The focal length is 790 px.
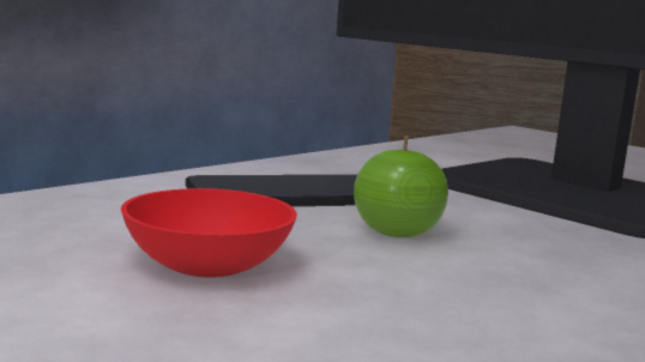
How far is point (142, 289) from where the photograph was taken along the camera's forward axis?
1.354 ft

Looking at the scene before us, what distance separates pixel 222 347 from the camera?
352mm

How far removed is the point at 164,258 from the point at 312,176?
0.880ft

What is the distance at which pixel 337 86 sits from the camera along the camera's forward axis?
3.882 ft

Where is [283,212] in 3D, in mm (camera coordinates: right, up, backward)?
(-24, -19, -473)

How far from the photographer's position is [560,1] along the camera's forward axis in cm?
69.2

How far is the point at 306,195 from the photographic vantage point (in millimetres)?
605

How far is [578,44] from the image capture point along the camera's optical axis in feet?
2.25

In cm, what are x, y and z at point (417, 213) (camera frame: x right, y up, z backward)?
(6.2, -2.2, -51.5)

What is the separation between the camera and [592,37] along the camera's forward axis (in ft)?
2.21

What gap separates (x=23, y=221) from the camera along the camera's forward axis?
515 millimetres

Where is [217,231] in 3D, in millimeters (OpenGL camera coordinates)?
(-66, -32, -490)

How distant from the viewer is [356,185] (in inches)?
21.06
